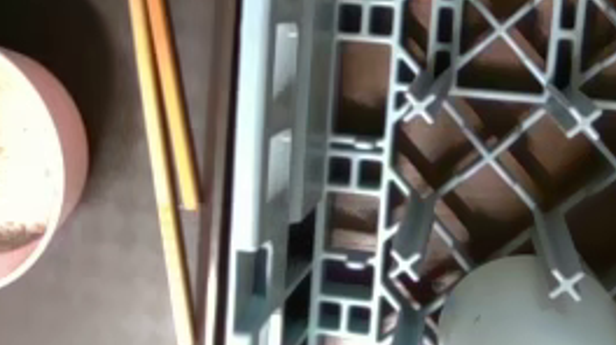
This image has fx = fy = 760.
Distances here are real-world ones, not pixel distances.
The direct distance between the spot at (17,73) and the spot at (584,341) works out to 24.8 cm.
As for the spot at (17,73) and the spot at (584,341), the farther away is the spot at (17,73).
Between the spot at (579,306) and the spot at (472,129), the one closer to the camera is the spot at (579,306).
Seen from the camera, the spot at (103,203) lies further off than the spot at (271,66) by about 12.5 cm.
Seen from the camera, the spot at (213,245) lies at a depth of 36.9 cm.
